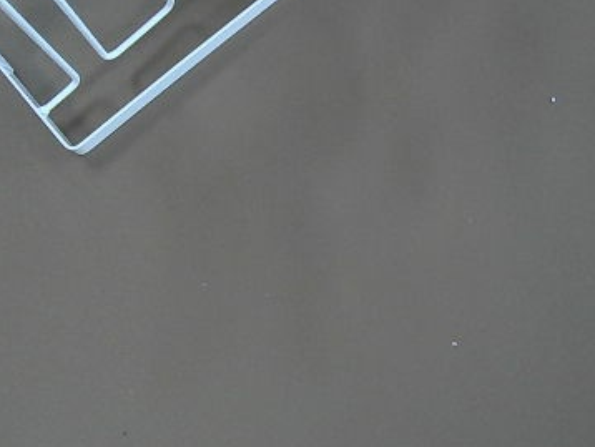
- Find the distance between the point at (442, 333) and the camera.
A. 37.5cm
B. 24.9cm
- A
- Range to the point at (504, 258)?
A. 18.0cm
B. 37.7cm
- B
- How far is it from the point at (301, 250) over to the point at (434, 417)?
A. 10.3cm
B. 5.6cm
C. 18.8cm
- A
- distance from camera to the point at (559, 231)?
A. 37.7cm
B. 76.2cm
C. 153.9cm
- A
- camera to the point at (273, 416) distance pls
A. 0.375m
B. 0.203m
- A
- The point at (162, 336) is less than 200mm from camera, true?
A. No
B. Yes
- A
